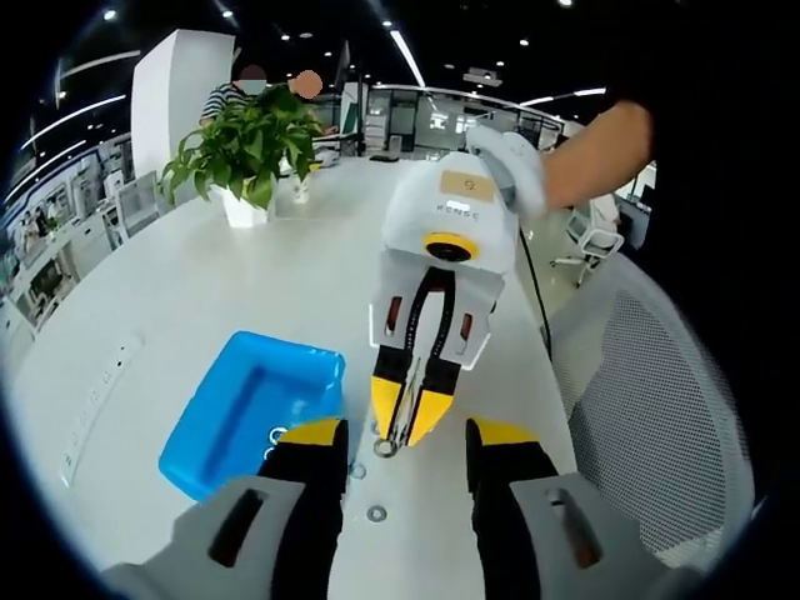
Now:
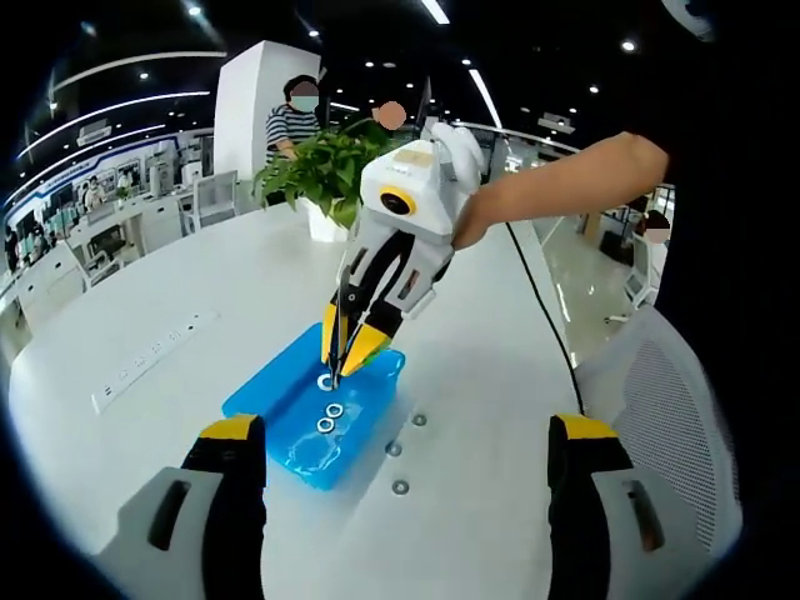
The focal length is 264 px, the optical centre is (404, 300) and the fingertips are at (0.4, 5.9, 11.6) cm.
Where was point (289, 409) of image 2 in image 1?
[230, 444]
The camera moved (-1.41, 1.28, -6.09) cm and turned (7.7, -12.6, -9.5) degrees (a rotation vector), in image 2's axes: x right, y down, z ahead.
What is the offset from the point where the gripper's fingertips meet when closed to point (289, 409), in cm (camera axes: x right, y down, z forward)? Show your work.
In image 1: (230, 444)
Lens distortion: too large to triangulate
Depth by eye ≈ 25.6 cm
Right of the camera ≈ -12.8 cm
Down from the camera ≈ 12.1 cm
From the fingertips = (right, down, depth) − fingertips = (-12.8, 12.1, 25.6) − (0.4, 5.9, 11.6) = (-13.2, 6.2, 14.0) cm
Between the fingers? no
